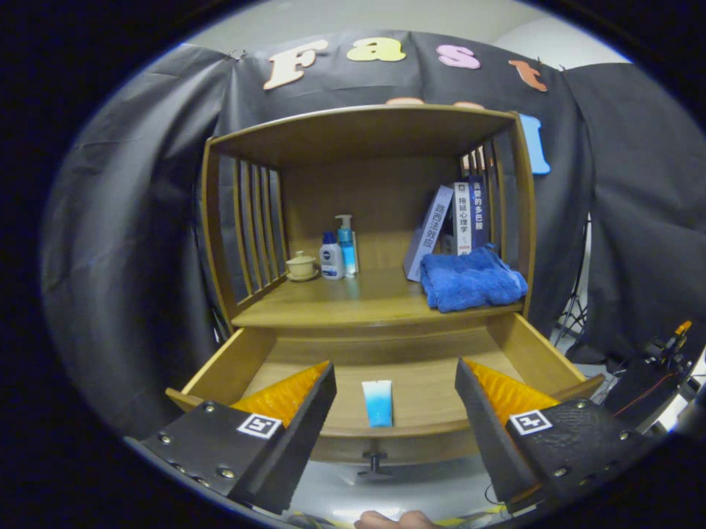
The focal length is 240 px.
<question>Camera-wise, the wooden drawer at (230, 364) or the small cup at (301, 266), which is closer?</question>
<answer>wooden drawer</answer>
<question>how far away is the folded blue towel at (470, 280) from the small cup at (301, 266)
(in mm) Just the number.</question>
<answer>427</answer>
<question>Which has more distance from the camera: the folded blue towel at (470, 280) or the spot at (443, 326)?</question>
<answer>spot at (443, 326)</answer>
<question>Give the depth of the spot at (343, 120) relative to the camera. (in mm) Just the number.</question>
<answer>357</answer>
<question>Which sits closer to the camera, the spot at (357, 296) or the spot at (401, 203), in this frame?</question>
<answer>spot at (357, 296)</answer>
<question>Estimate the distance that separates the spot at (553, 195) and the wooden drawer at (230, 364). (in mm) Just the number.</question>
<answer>1125</answer>
